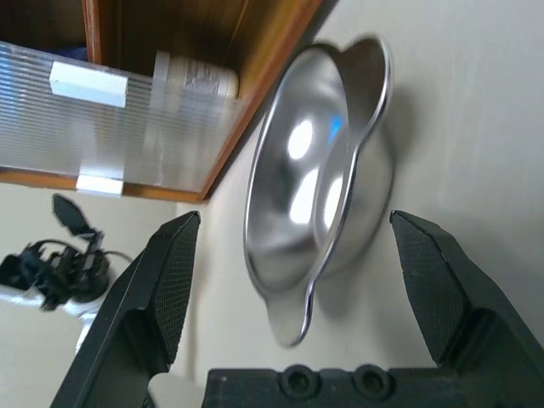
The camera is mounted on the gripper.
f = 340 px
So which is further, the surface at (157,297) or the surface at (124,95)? surface at (124,95)
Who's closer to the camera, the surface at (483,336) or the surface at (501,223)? surface at (483,336)
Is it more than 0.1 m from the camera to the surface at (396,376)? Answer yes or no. No.
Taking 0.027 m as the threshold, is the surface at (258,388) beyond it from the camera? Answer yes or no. Yes.
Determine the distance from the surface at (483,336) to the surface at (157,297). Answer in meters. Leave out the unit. 0.068
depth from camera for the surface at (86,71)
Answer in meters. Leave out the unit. 0.291
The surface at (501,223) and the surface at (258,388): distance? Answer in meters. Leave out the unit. 0.097
